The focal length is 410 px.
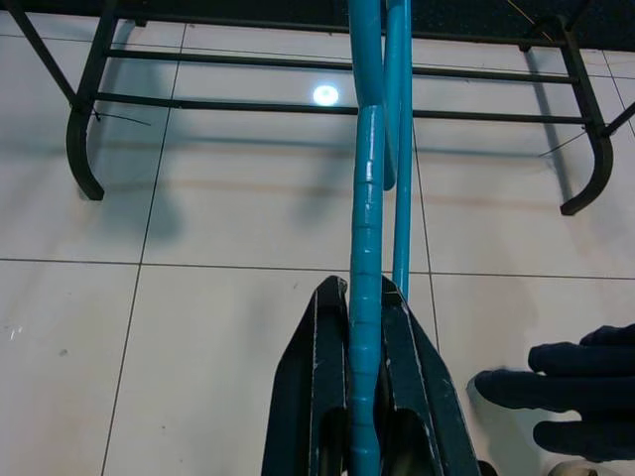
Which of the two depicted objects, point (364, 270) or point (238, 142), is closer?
point (364, 270)

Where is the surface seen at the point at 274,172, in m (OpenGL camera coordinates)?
(-0.103, 0.138, -0.863)

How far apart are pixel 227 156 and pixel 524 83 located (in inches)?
30.54

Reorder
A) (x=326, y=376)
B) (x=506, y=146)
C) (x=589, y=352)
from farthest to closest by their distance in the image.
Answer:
1. (x=506, y=146)
2. (x=589, y=352)
3. (x=326, y=376)

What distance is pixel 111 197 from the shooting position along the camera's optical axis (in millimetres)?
807

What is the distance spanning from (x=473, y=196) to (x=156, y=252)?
67.5cm

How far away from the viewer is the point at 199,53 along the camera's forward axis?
3.198ft

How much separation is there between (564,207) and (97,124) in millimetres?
1041

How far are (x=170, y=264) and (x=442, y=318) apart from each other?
534 millimetres

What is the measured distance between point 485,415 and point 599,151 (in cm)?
55.9

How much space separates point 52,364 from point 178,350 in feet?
0.689

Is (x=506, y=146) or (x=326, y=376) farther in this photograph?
(x=506, y=146)

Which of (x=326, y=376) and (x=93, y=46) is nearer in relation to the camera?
(x=326, y=376)

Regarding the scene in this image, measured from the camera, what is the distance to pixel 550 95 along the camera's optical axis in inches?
40.24

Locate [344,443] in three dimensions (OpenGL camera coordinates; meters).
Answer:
(0.004, -0.035, -0.066)

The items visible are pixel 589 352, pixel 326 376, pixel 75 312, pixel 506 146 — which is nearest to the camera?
pixel 326 376

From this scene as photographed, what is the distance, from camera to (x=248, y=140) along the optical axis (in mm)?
888

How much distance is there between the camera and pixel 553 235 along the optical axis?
86.6cm

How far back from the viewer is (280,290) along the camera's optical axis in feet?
2.509

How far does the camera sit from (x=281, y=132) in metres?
0.902

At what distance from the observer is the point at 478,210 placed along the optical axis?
0.872 m

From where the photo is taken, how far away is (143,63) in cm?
94.3

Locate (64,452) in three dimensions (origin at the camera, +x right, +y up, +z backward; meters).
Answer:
(-0.410, -0.346, -0.634)
